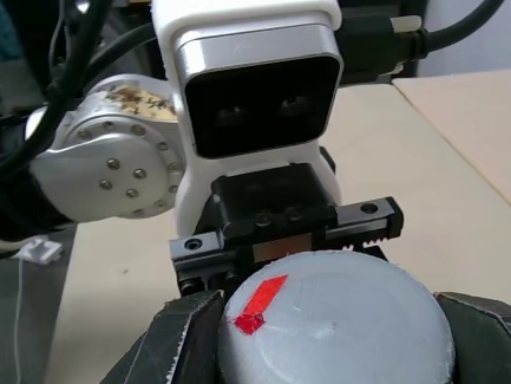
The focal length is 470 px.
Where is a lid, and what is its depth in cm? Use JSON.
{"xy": [332, 352], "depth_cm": 8.7}
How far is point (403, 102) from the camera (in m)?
0.61
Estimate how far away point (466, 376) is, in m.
0.09
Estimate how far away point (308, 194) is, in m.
0.15
